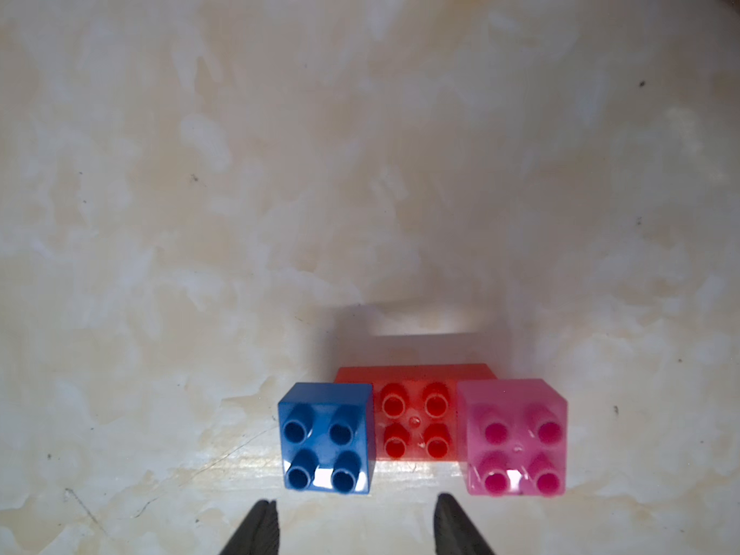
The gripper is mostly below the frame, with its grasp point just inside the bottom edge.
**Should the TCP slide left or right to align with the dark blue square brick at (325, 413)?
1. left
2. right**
1

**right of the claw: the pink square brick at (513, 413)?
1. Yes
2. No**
1

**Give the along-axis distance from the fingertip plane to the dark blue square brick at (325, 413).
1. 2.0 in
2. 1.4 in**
2

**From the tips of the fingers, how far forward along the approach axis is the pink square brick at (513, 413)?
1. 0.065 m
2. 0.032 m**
2

